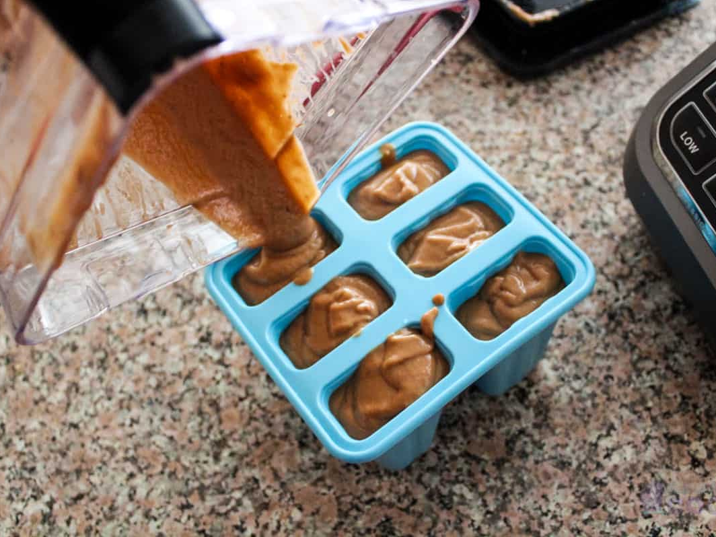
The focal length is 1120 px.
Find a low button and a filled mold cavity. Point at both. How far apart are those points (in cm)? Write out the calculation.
Low button: pixel (696, 139), depth ≈ 42.1 cm
Filled mold cavity: pixel (389, 382), depth ≈ 40.3 cm
Difference across the image ≈ 14.6 cm
Depth difference = 42.1 − 40.3 = 1.8 cm
Total distance = √(difference across the image² + depth difference²) = √(14.6² + 1.8²) = 14.7 cm
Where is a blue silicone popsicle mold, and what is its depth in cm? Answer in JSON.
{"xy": [409, 297], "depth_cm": 42.3}
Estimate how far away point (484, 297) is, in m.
0.43
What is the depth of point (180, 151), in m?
0.35
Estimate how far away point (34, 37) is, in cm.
28.5
